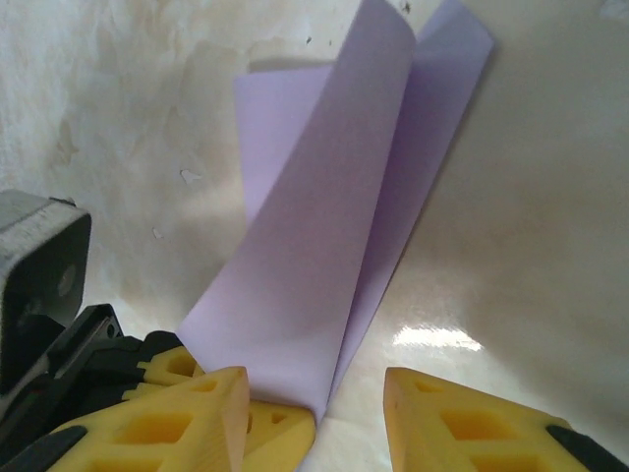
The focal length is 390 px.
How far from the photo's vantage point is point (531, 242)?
8.5 cm

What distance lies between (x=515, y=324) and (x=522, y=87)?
0.054m

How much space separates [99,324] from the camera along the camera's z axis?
16.6 centimetres

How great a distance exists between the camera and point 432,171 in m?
0.096

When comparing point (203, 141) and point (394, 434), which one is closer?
point (394, 434)

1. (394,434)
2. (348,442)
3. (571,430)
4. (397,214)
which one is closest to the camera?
(571,430)

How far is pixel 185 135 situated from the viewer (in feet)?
0.549

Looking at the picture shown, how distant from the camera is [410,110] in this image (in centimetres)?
9.6

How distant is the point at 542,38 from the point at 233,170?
0.354 feet

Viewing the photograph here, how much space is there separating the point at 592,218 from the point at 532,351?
0.034 meters

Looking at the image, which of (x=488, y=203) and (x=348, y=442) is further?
(x=348, y=442)

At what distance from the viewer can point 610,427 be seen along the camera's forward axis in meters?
0.083

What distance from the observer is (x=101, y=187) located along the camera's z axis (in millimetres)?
246

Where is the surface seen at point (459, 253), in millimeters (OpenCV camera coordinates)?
(36, 3, 97)

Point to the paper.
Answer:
(333,227)

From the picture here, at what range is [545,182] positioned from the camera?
80 millimetres

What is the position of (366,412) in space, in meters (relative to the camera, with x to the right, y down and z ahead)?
(0.018, 0.060, 0.134)

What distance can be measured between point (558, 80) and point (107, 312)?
18.4cm
